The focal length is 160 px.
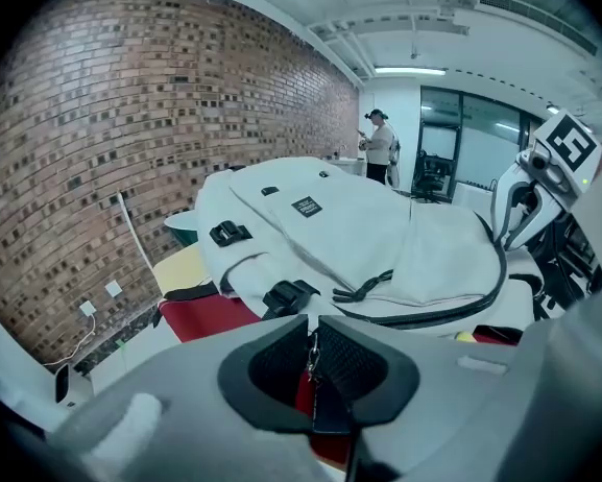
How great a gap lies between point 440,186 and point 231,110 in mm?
4051

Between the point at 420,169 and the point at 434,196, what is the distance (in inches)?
27.55

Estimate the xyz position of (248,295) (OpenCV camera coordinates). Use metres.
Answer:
(-0.054, 0.057, 0.155)

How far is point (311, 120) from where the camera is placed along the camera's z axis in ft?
5.662

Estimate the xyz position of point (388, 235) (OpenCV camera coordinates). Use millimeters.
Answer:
(123, -8, 203)

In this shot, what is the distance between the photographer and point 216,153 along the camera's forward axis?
39.93 inches

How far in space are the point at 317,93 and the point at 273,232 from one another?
2.469 metres

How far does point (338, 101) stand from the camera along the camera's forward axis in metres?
2.075

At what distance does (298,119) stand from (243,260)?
199.7 centimetres

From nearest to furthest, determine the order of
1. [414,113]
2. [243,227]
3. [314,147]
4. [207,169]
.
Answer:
[243,227]
[207,169]
[314,147]
[414,113]

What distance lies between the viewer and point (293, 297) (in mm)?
138

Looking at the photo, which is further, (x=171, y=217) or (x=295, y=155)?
(x=295, y=155)

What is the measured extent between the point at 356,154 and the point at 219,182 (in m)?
3.860

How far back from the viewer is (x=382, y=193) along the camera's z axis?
27.7 cm

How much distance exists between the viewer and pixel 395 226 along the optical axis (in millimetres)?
216

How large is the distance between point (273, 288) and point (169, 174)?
3.783 ft

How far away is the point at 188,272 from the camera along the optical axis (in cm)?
25.6

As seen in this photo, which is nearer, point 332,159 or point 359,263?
point 359,263

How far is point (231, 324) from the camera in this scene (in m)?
0.157

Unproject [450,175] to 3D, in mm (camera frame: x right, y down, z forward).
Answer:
(3264, -1441, 2479)

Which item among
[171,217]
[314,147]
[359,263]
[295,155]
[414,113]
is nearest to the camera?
[359,263]

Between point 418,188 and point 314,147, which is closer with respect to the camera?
point 314,147

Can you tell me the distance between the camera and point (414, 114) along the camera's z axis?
225.3 centimetres
